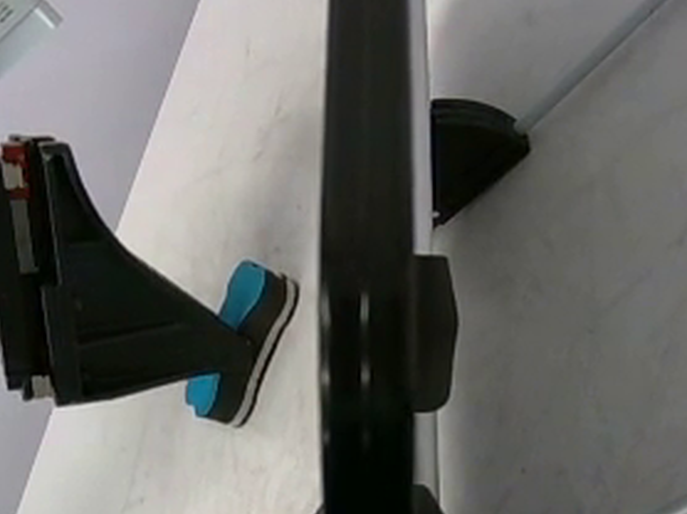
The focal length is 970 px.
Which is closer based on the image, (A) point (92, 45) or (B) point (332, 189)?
(B) point (332, 189)

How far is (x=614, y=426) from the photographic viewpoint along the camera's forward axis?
0.235 m

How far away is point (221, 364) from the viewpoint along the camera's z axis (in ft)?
1.349

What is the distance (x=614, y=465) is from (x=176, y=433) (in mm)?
316

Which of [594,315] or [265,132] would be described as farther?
[265,132]

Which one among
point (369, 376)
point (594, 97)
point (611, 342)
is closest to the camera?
point (369, 376)

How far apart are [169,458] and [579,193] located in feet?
0.973

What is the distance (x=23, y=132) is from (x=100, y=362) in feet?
1.460

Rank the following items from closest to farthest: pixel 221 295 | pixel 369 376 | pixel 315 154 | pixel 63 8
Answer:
1. pixel 369 376
2. pixel 315 154
3. pixel 221 295
4. pixel 63 8

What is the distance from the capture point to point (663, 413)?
0.223 m

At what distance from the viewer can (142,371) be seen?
39.6 cm

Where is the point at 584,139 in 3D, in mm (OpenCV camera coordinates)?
(72, -34, 292)

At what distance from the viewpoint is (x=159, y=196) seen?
71.4 cm

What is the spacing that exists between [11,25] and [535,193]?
7.81 inches

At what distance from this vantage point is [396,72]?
0.085 metres

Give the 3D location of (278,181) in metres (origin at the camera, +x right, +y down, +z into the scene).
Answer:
(-0.033, -0.037, 0.510)

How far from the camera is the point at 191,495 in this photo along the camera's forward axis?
45.7cm

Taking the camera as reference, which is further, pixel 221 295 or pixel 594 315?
pixel 221 295

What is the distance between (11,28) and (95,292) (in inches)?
3.89

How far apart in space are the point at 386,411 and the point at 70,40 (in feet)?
2.544

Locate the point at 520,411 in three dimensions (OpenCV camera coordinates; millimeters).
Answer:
(50, 44, 268)

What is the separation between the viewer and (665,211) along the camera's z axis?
250 mm

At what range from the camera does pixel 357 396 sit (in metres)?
0.076
